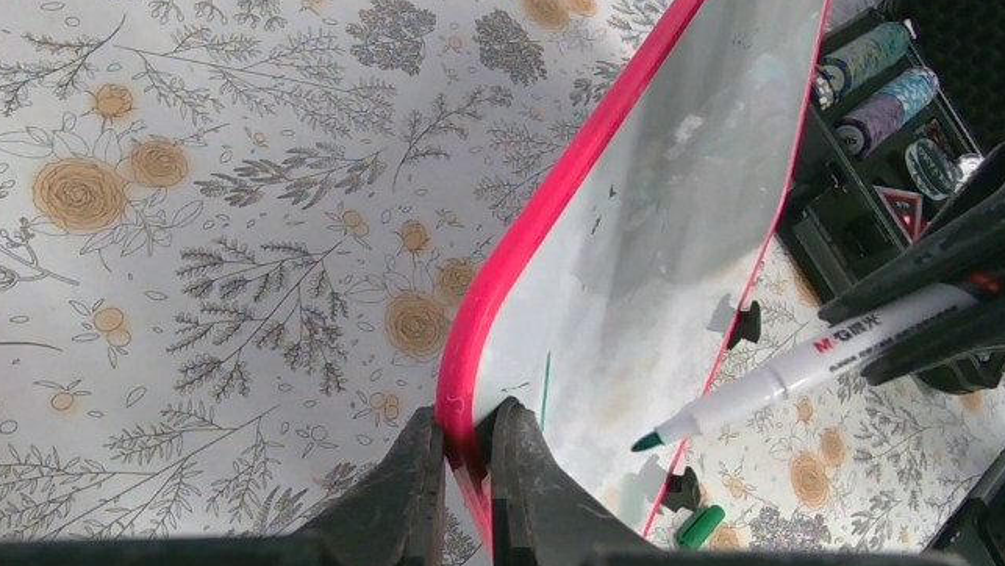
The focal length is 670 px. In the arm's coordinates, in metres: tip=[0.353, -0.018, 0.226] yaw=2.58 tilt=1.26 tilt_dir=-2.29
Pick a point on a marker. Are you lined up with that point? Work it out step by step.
Marker: at (854, 344)
Spot straight below the gripper: (293, 512)
Error right in the picture ≈ 0.070 m
Error up in the picture ≈ 0.016 m
Picture right, in the arm's axes = (cos(yaw), sin(yaw)) = (cos(2.58), sin(2.58)) = (-0.846, 0.533)
Picture up, in the arm's axes = (-sin(yaw), cos(yaw)) = (-0.533, -0.846)
Move = error right × picture right + error up × picture up = 0.070 × (-0.846, 0.533) + 0.016 × (-0.533, -0.846) = (-0.068, 0.024) m
Target = tip + move = (0.353, -0.018) + (-0.068, 0.024) = (0.285, 0.006) m
Length of the move = √((-0.068)² + 0.024²) = 0.072 m
Lined up (within 0.02 m)? 0.072 ≥ 0.02, so no
